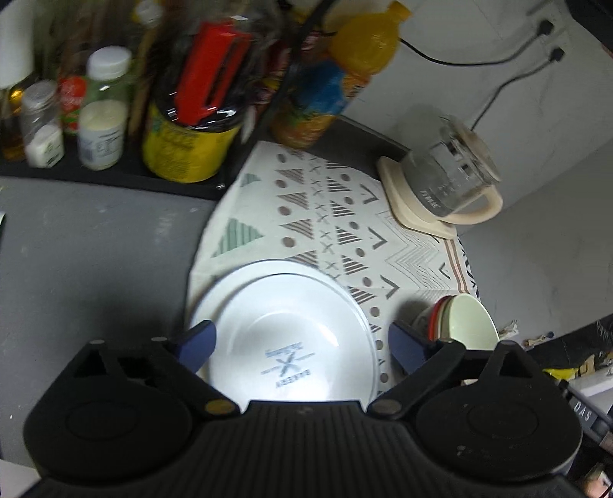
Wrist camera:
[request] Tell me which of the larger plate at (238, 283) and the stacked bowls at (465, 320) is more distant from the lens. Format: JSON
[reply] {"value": "stacked bowls"}
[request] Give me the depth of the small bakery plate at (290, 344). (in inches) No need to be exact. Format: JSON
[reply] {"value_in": 11}
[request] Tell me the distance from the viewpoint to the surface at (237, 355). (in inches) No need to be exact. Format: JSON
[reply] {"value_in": 10}
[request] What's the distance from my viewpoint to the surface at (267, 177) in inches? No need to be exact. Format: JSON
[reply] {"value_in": 15}
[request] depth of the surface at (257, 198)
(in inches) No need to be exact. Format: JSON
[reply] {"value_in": 14}
